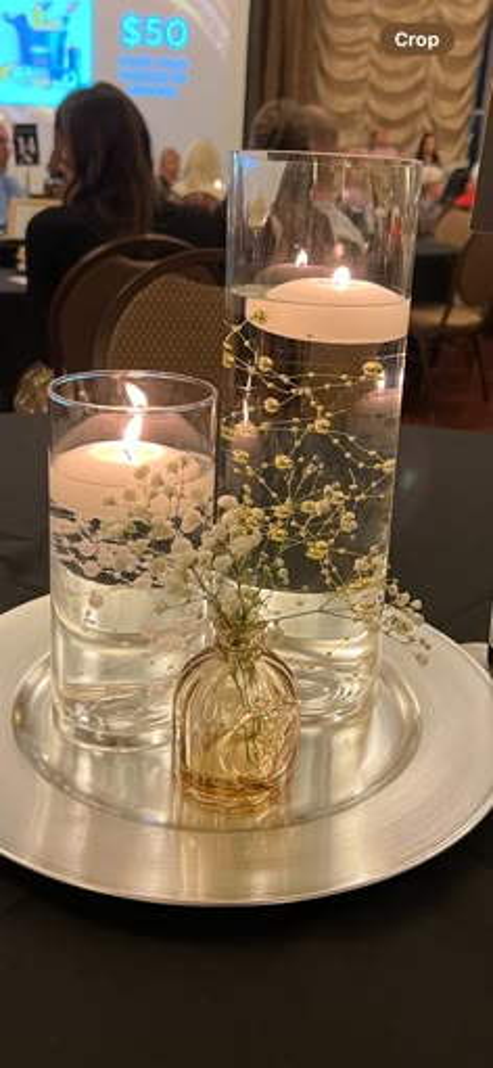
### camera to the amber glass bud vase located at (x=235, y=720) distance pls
Roughly 69.8 centimetres.

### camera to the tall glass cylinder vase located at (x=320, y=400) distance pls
Roughly 74.8 centimetres.

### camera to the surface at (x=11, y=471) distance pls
Roughly 111.4 centimetres.

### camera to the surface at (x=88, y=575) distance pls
Roughly 72.2 centimetres.

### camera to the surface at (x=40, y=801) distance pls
Roughly 69.7 centimetres.

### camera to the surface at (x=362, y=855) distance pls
Roughly 67.2 centimetres.

